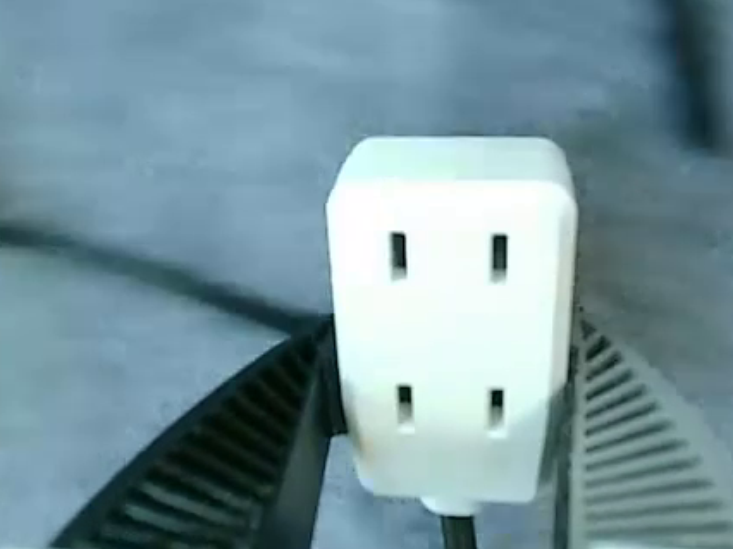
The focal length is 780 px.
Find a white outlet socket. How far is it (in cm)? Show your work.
Location: (449, 307)
Endpoints: (334, 324), (570, 327)
Span in the image = √((570 - 334)² + (327 - 324)²) = 236 px
Actual span ≈ 3.3 cm
Distance from the camera = focal length · actual span / span in the image = 780 · 3.3 / 236 = 10.9 cm
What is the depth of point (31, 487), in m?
0.168
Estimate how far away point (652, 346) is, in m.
0.129
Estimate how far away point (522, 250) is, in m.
0.100
